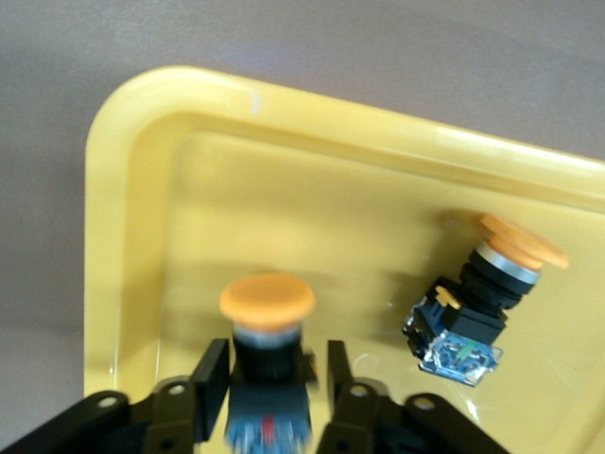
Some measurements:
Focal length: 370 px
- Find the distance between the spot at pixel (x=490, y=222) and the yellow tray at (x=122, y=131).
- about 16 cm
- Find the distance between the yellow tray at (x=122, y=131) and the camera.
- about 12 cm
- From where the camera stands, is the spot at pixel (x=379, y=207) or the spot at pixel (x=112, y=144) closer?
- the spot at pixel (x=112, y=144)
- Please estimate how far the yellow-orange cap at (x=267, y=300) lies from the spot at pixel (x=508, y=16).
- about 15 cm
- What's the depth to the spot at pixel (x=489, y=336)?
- about 17 cm
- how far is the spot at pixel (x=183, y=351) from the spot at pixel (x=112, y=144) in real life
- about 11 cm
